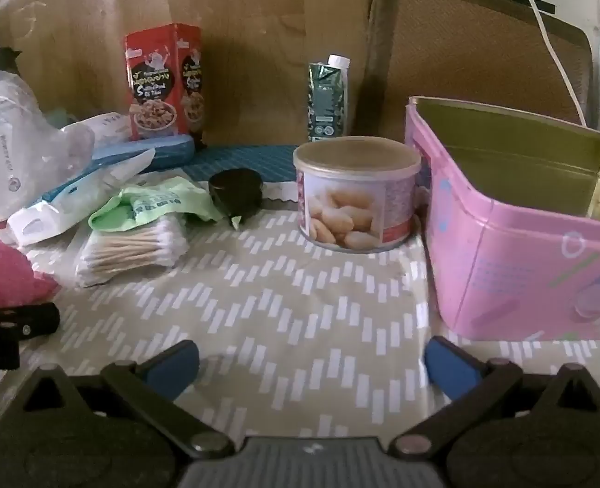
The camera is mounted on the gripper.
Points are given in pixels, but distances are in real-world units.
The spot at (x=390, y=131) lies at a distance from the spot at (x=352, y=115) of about 6 cm.
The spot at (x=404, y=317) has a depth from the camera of 16 cm.
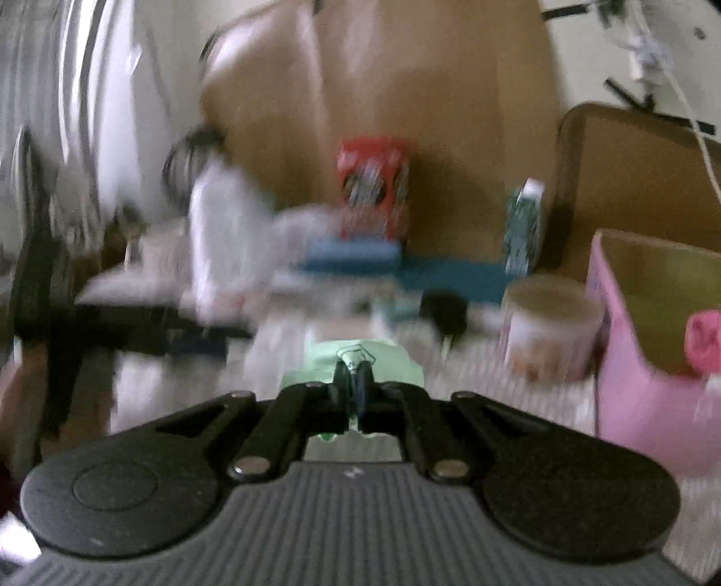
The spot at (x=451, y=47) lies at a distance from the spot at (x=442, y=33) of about 3 cm.
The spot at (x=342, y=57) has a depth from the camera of 50 cm.
